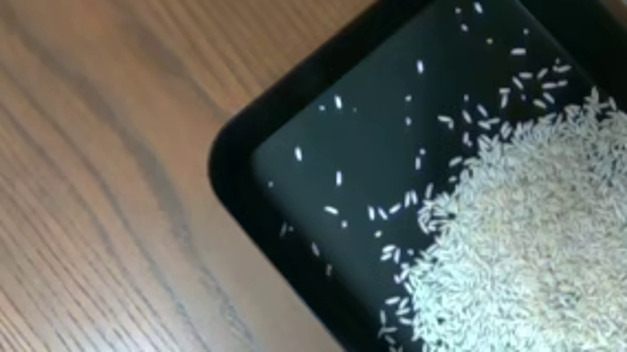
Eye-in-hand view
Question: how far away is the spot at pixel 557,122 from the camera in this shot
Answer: 349 mm

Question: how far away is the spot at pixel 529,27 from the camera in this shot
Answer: 354 mm

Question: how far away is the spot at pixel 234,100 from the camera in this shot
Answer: 355 mm

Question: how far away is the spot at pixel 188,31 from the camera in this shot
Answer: 359 mm

